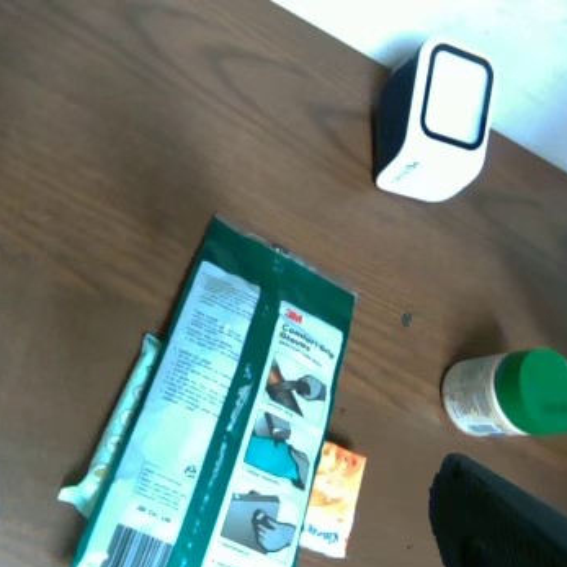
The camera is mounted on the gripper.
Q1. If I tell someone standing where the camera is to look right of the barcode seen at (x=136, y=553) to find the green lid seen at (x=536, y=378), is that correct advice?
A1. yes

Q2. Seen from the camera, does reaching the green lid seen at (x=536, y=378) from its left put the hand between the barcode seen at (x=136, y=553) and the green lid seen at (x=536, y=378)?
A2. yes

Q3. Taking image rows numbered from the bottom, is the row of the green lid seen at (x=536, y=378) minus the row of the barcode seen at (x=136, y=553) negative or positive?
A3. positive

